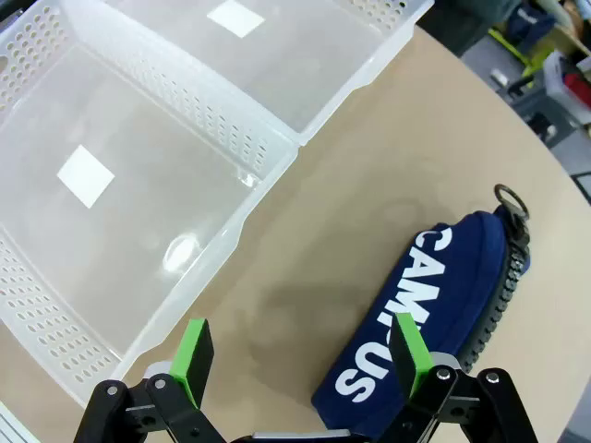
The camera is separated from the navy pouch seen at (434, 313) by 21cm.
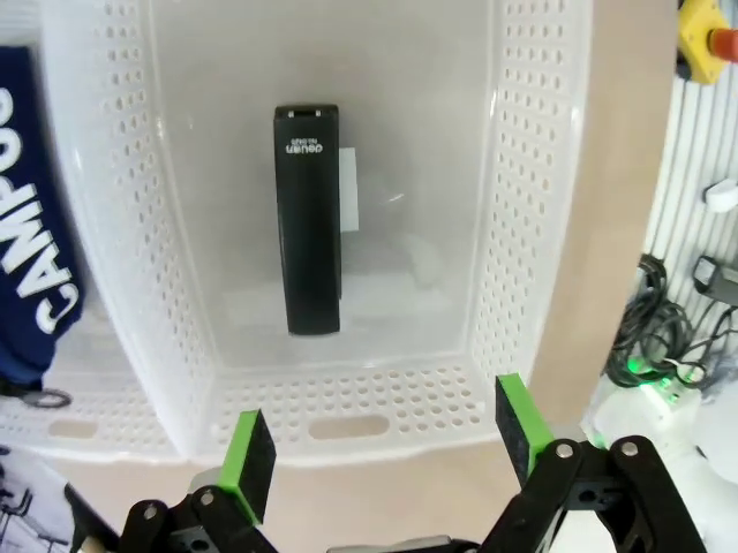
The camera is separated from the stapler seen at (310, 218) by 19cm.
